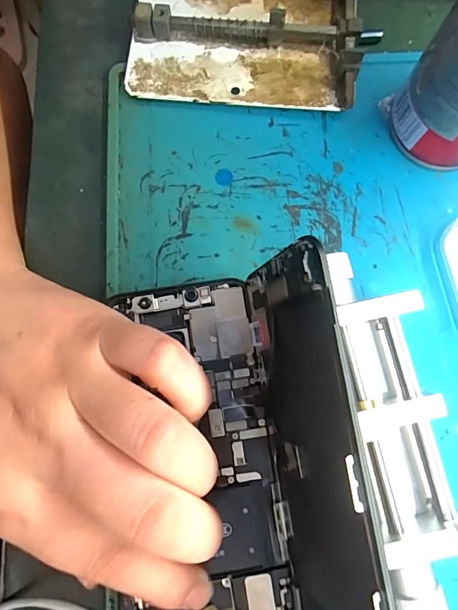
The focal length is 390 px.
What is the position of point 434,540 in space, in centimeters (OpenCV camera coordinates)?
(7.5, 8.6, 14.5)

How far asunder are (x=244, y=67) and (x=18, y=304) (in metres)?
0.156

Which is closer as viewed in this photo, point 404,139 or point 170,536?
point 170,536

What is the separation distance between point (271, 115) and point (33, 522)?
7.73 inches

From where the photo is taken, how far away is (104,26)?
20.0 centimetres

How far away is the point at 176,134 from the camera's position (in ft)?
0.625

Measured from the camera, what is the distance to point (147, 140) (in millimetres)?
191

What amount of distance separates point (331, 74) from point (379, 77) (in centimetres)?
2.8

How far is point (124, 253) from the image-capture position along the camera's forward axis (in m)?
0.184

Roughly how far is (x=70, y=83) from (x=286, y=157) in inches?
4.71

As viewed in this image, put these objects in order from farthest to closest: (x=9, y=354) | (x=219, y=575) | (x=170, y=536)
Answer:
(x=219, y=575) → (x=9, y=354) → (x=170, y=536)

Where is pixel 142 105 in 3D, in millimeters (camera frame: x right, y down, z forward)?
(-44, -102, 193)

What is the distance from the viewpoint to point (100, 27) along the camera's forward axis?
0.200 metres

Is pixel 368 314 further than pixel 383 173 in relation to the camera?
No

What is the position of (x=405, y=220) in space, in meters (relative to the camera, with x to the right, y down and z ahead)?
(0.087, -0.042, 0.187)

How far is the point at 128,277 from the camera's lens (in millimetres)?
182

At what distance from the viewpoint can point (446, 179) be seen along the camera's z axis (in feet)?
0.624

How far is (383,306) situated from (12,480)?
0.142m

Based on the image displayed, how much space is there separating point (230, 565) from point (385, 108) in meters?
0.222

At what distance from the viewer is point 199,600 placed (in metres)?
0.152

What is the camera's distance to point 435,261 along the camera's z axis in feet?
0.603

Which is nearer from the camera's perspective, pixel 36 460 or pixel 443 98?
pixel 36 460

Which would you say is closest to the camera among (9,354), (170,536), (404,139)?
(170,536)
